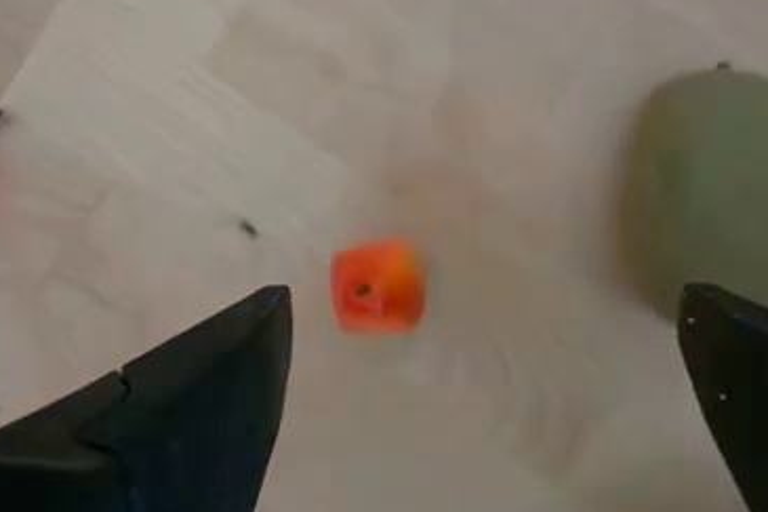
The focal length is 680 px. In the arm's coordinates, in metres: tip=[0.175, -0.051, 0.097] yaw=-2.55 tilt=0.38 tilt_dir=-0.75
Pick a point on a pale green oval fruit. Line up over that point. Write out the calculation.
Pale green oval fruit: pixel (724, 173)
Where the gripper would land: (481, 256)
Error right in the picture ~ 0.066 m
Error up in the picture ~ 0.024 m
Picture right, in the arm's axes = (cos(yaw), sin(yaw)) = (cos(-2.55), sin(-2.55)) = (-0.830, -0.558)
Picture up, in the arm's axes = (-sin(yaw), cos(yaw)) = (0.558, -0.830)
Move = error right * picture right + error up * picture up = 0.066 * (-0.830, -0.558) + 0.024 * (0.558, -0.830) = (-0.041, -0.057) m
New position = tip + move = (0.175, -0.051) + (-0.041, -0.057) = (0.134, -0.108) m
Length of the move = sqrt((-0.041)**2 + (-0.057)**2) = 0.070 m
Already lined up (within 0.02 m)? 0.070 >= 0.02, so no
